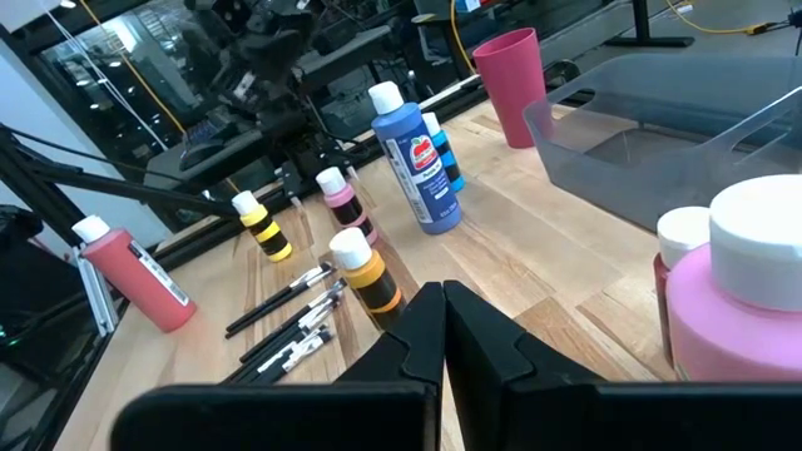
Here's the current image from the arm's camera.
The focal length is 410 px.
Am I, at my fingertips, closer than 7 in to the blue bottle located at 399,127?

nope

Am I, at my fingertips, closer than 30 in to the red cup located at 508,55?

yep

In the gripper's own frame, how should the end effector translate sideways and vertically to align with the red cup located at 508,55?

3.9 in right / 3.0 in up

